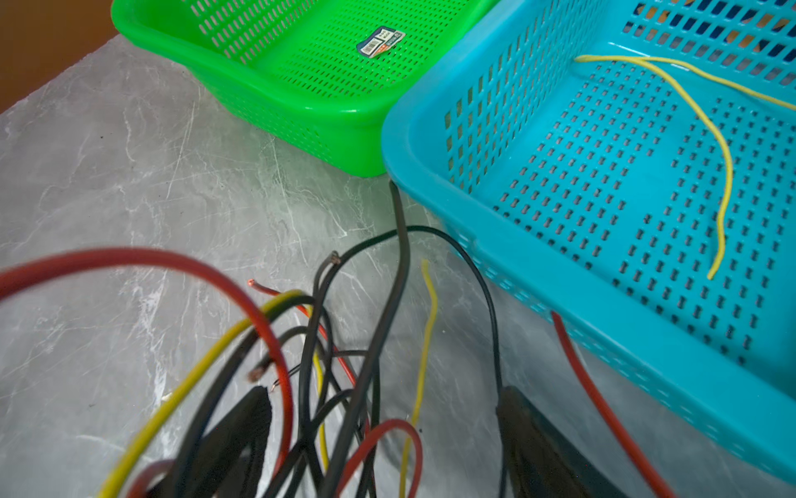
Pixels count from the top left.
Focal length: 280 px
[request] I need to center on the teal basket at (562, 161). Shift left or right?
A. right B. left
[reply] A
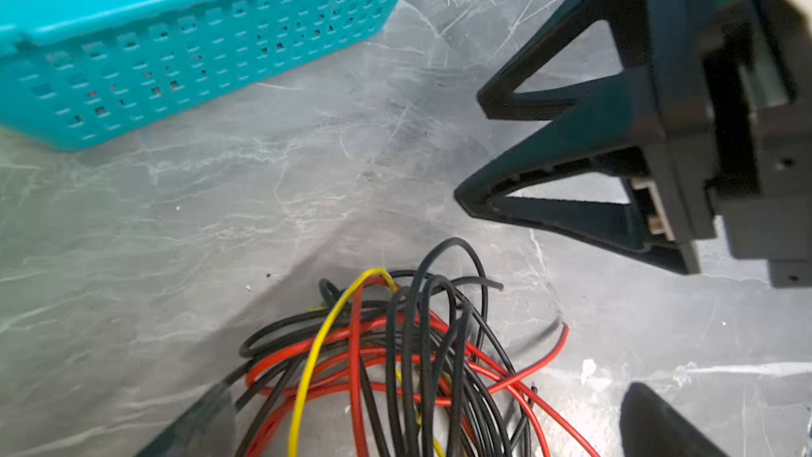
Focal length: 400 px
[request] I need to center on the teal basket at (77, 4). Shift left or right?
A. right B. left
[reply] B
